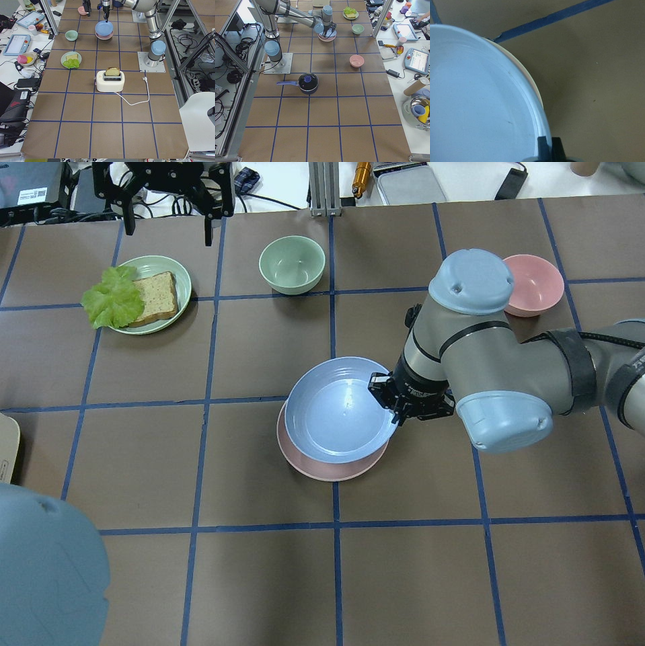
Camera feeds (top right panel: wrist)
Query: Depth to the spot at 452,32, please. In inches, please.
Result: 6.6
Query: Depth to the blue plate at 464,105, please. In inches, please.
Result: 7.4
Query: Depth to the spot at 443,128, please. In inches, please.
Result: 7.9
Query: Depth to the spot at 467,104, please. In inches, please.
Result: 7.4
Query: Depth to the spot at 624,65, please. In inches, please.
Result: 8.7
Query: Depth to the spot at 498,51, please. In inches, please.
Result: 6.2
